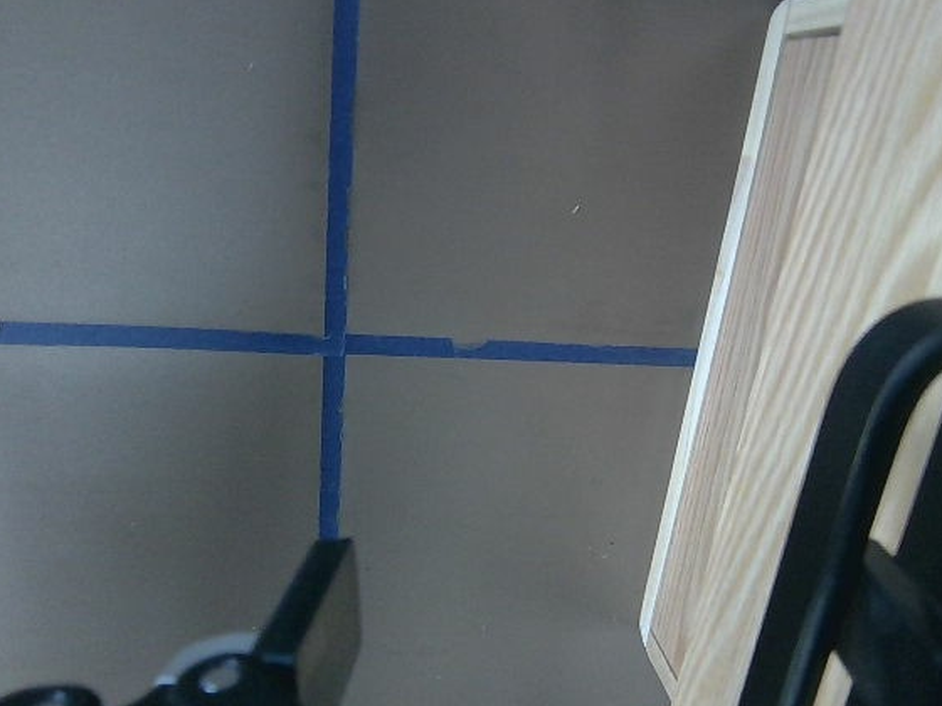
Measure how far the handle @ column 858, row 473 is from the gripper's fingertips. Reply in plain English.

The distance separating the handle @ column 858, row 473 from the fingertips is 57 millimetres.

